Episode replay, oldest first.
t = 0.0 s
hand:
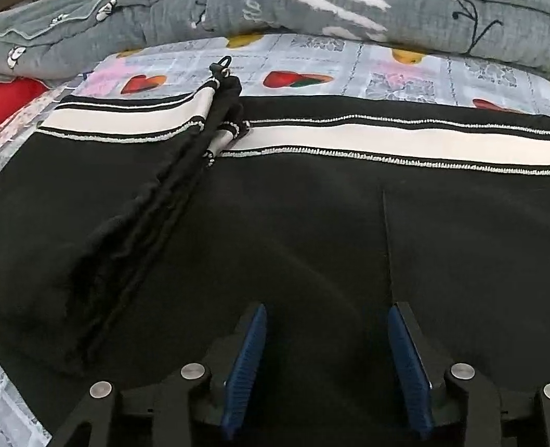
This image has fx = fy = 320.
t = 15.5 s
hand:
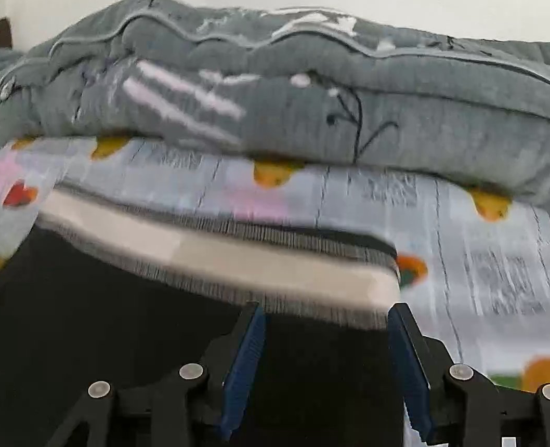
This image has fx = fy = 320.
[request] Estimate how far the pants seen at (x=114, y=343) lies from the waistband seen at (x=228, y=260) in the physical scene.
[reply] 8.5 cm.
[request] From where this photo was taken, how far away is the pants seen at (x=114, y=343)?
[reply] 15.6 cm.
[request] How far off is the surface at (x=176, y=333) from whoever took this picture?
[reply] 15.8 cm.
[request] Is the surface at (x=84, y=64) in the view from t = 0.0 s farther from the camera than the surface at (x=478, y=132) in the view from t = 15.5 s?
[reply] Yes.
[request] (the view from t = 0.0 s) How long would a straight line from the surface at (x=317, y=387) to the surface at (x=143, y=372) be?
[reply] 8.4 cm.
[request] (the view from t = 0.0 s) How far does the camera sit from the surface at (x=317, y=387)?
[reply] 11.7 cm.
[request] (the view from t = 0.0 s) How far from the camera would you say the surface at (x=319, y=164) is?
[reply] 19.6 cm.
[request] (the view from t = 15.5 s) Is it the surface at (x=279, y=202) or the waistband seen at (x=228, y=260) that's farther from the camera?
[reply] The surface at (x=279, y=202).
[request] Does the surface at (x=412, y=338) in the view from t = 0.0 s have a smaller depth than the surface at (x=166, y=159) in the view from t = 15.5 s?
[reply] Yes.
